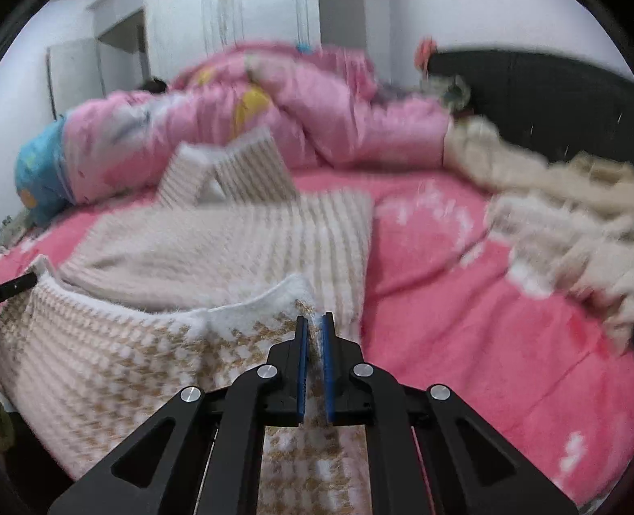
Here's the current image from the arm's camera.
Input: Given the surface at x=213, y=133 and the surface at x=184, y=339, return the one farther from the camera.
Output: The surface at x=213, y=133, by depth.
Input: What distance separates the surface at x=468, y=325 from the camera? Answer in inches.
Output: It's roughly 7.1 inches from the lens.
Input: Can you estimate how far the surface at x=180, y=321 is from the quilt at pixel x=316, y=116? Answer in inches.
Output: Looks like 15.6 inches.
